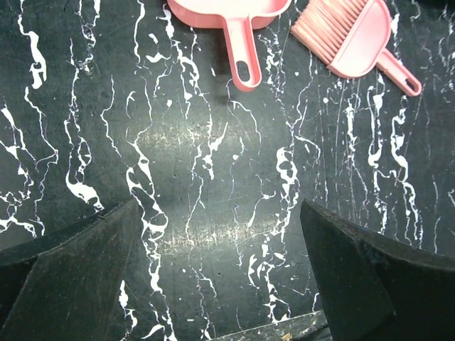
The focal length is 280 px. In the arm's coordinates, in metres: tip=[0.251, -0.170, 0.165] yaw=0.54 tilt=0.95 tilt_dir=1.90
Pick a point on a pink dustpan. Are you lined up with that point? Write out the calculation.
Pink dustpan: pixel (239, 17)
Where the gripper would land if lowered vertically: (178, 195)
Error right in the image ≈ 0.051 m
Error up in the image ≈ 0.179 m
Image right, in the arm's axes = (cos(yaw), sin(yaw)) = (cos(0.54), sin(0.54)) = (0.858, 0.514)
Image up, in the arm's axes = (-sin(yaw), cos(yaw)) = (-0.514, 0.858)
Move = error right · image right + error up · image up = 0.051 · (0.858, 0.514) + 0.179 · (-0.514, 0.858) = (-0.048, 0.180) m
Target = tip + move = (0.251, -0.170) + (-0.048, 0.180) = (0.203, 0.010) m
Length of the move = √((-0.048)² + 0.180²) = 0.186 m
Lined up (within 0.02 m)? 0.186 ≥ 0.02, so no
